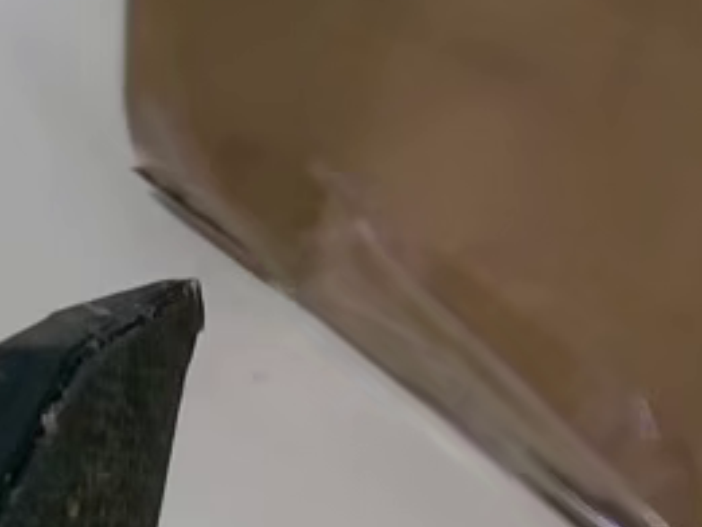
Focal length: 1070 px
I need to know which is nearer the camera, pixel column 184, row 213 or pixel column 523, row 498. The nearer one is pixel column 523, row 498.
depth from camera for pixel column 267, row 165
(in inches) Pixel column 267, row 165 sits about 10.6 in away.
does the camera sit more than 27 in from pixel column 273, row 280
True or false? False.
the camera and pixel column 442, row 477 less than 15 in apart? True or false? True.
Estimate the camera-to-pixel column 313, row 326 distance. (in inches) The depth is 10.8 in.
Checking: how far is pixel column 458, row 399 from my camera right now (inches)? I'd say 9.6 in.
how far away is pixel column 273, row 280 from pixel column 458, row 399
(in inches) Around 2.7 in, point to point.
